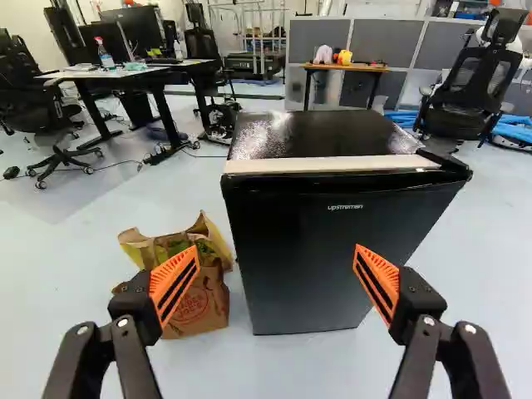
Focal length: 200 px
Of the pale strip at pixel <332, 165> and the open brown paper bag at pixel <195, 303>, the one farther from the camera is the open brown paper bag.
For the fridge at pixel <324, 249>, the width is 44.4 cm.
